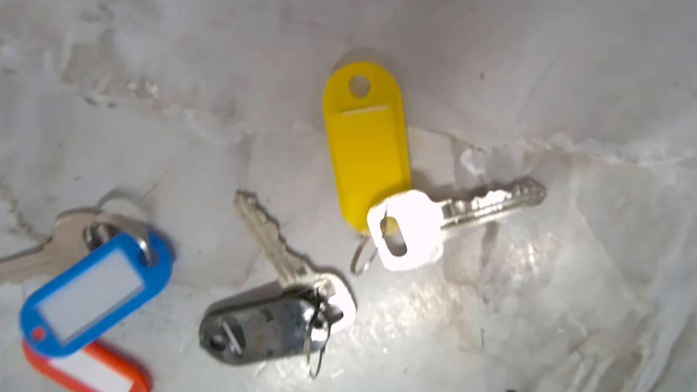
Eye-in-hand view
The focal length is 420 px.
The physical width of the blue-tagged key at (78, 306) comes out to 0.8 in.
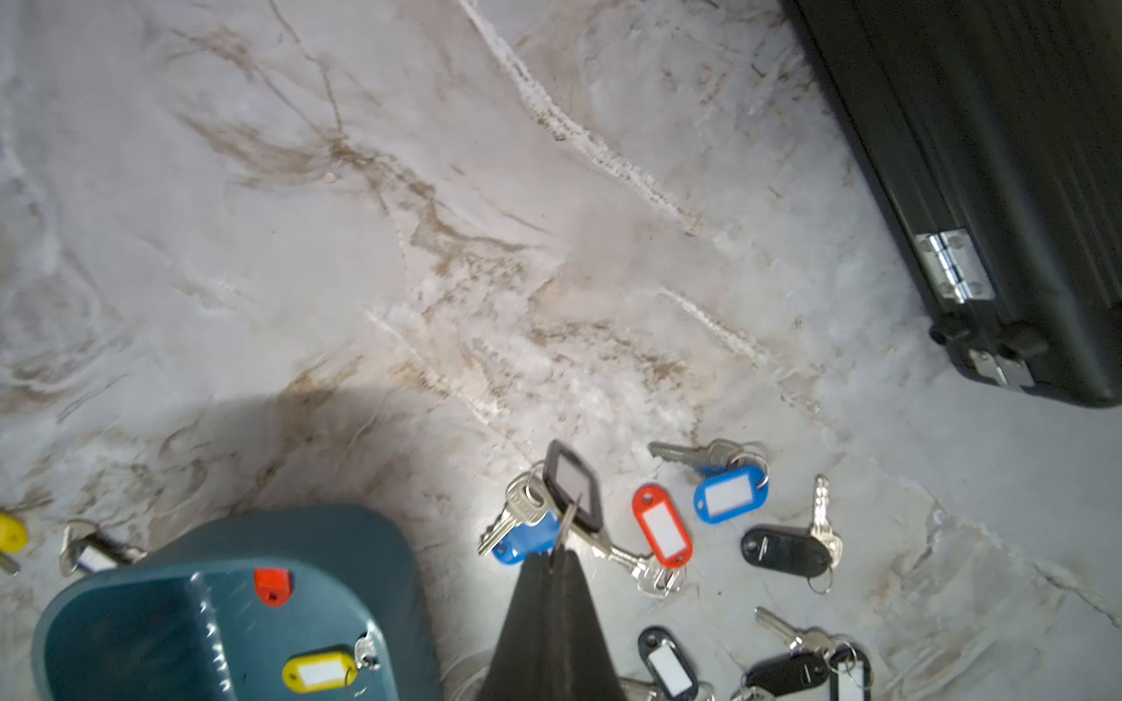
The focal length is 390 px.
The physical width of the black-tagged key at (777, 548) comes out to 0.9 in.
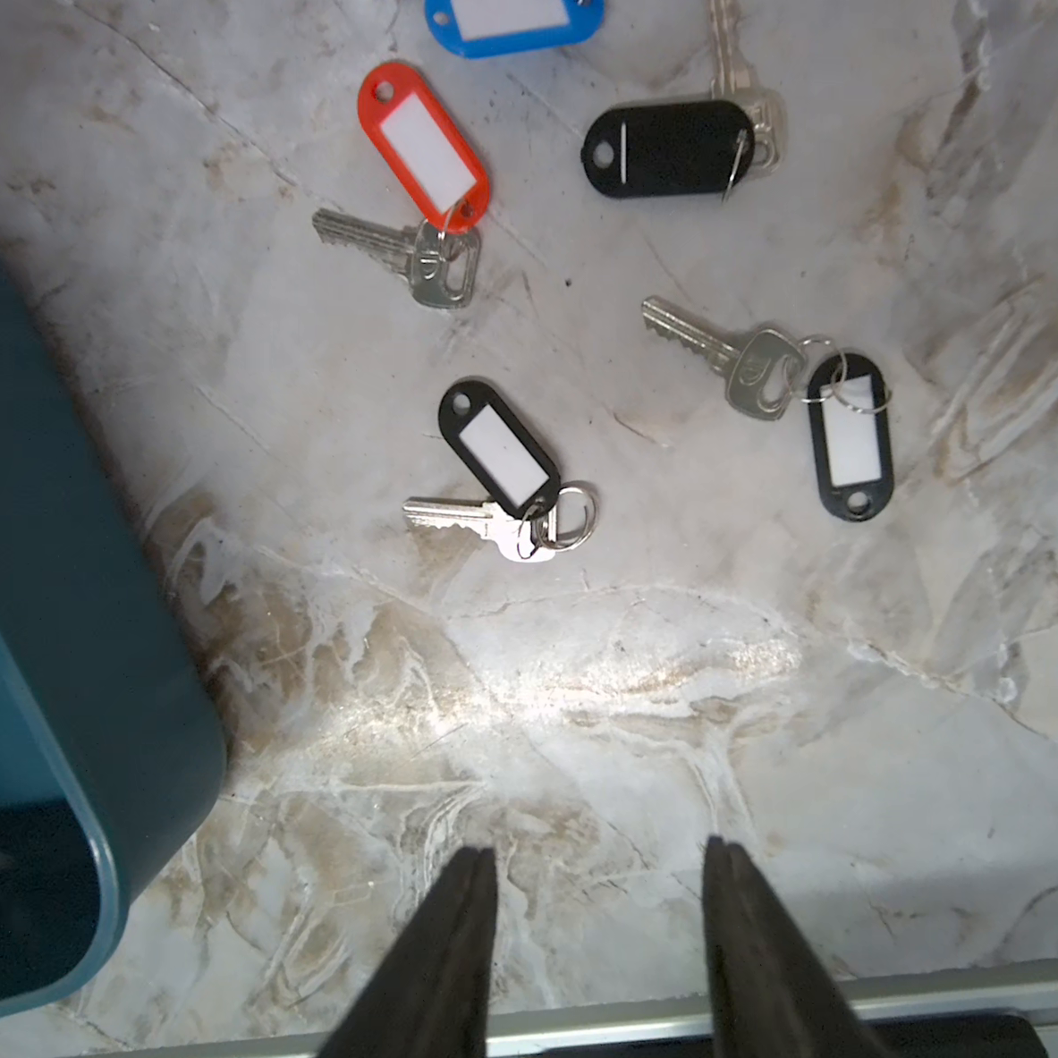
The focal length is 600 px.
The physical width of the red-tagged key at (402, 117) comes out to 0.8 in.
